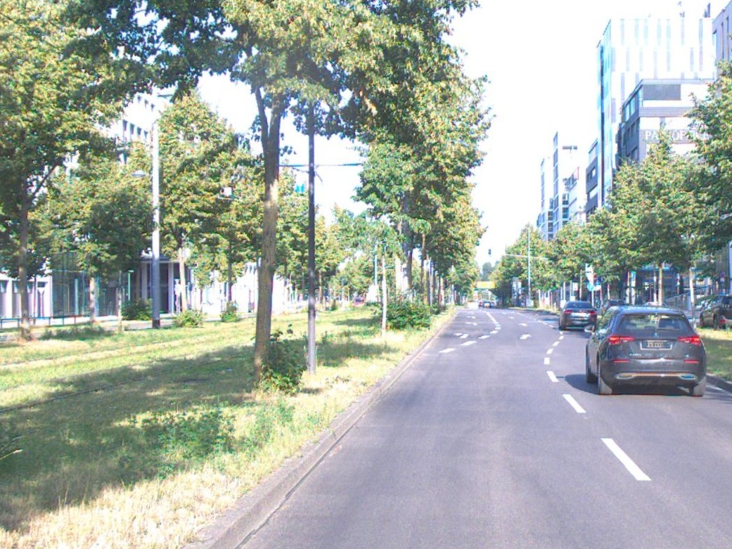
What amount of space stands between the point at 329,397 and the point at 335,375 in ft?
15.3

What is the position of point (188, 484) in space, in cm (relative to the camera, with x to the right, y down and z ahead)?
(-125, 143, 823)

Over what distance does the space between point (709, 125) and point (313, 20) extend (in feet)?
79.5

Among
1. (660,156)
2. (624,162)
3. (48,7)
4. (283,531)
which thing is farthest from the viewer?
(624,162)

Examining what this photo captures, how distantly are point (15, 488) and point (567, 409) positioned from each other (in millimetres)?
9025

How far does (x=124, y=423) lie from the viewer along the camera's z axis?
13052 millimetres

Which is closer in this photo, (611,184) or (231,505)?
(231,505)

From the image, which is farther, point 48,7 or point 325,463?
point 48,7

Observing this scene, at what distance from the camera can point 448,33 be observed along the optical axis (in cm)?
1702

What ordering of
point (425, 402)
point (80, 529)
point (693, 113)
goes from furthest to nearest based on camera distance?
point (693, 113) > point (425, 402) > point (80, 529)

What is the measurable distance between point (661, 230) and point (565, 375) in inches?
877

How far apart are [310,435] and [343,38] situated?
210 inches

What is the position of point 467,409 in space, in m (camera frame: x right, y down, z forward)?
(1.41, 1.80, 15.76)

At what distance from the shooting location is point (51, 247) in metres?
67.5

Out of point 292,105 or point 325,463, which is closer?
point 325,463

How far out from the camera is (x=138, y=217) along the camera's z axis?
46.3 meters

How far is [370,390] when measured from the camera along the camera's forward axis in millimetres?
17188

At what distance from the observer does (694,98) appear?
3509 cm

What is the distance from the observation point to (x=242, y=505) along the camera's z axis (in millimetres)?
7798

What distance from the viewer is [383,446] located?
11.9 metres

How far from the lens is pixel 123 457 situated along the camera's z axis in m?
9.82

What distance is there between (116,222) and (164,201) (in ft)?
23.0

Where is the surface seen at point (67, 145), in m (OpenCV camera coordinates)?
(-9.04, -3.73, 36.00)
